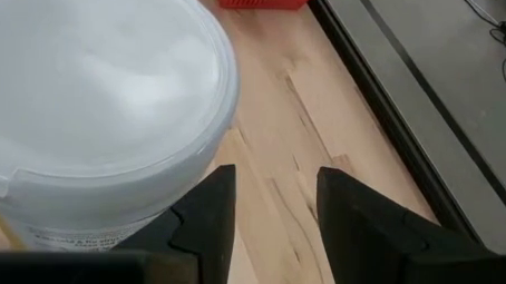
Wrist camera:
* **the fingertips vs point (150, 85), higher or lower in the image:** lower
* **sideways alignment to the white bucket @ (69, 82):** 6.8 centimetres left
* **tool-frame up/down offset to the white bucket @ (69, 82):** 2.4 centimetres up
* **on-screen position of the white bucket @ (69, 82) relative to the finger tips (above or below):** above
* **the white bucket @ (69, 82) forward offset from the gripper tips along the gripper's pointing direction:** 2.0 centimetres
